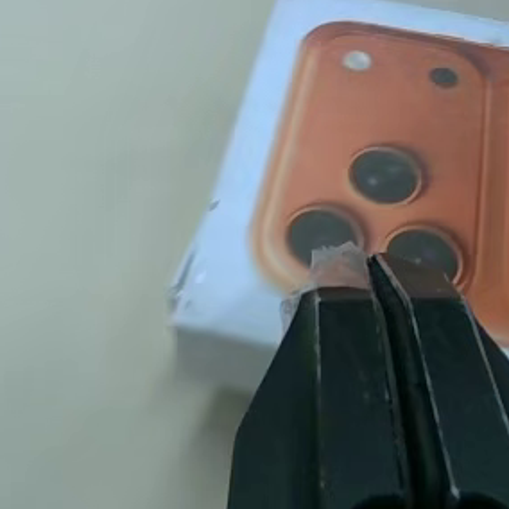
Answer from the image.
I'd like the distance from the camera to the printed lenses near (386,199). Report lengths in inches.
About 5.5 inches.
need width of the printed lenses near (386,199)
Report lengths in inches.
About 0.6 inches.
